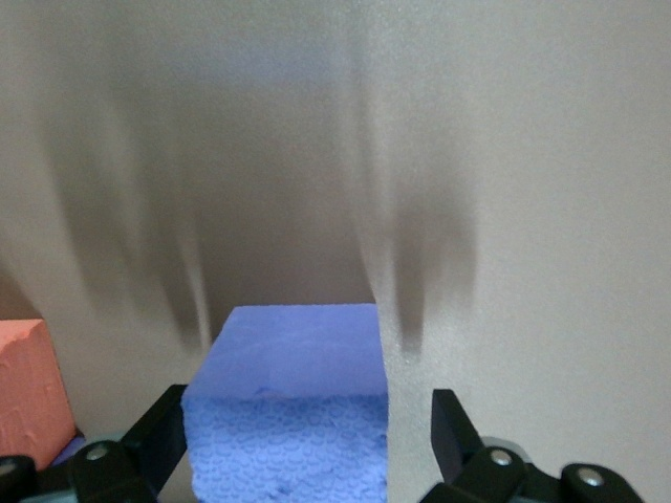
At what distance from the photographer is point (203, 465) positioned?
0.368ft

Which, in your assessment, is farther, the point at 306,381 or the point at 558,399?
the point at 558,399

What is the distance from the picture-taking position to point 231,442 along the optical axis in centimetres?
11.0

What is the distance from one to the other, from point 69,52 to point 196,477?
0.479 ft

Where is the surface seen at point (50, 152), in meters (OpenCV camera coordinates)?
(-0.107, -0.039, 0.150)

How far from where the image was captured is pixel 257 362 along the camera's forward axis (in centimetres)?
12.4

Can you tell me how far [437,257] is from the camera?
161mm

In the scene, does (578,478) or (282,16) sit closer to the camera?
(578,478)

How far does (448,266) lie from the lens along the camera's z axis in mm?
162

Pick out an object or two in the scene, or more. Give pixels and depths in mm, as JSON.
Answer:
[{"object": "orange block", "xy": [26, 383], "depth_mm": 161}, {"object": "purple block", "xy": [295, 398], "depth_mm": 107}]

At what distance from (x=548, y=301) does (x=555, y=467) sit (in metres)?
0.087

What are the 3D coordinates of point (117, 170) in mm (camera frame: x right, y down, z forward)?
(-83, -32, 152)

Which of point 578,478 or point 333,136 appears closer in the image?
point 578,478

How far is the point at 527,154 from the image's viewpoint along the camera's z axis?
149 mm

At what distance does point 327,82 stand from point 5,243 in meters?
0.142

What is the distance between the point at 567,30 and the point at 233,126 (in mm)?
120

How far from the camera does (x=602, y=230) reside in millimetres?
157

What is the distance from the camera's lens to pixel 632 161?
14.9cm
